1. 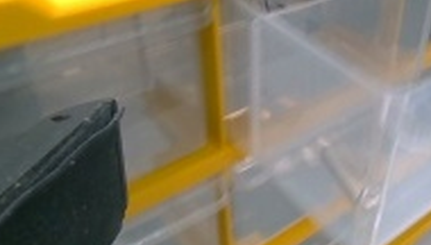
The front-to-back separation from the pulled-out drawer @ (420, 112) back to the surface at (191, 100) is 7.9 cm.
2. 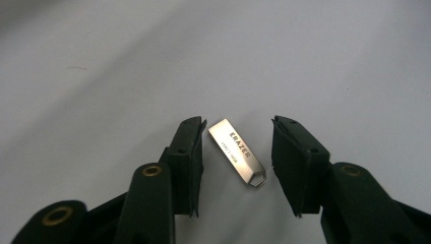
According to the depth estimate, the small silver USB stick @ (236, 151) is 11.1 cm from the camera.
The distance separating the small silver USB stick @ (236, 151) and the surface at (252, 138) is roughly 1.3 cm.
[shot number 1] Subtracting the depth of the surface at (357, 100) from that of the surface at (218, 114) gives 8.0 cm.
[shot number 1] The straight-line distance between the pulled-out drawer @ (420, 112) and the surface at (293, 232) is 18.7 cm.
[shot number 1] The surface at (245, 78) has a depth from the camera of 20.5 cm.
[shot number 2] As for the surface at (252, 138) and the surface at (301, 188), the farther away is the surface at (252, 138).
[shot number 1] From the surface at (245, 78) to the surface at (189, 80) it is 2.5 cm.
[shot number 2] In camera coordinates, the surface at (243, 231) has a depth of 10.0 cm.
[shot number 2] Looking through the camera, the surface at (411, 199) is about 10.8 cm away.
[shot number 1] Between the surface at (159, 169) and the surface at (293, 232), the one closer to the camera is the surface at (159, 169).
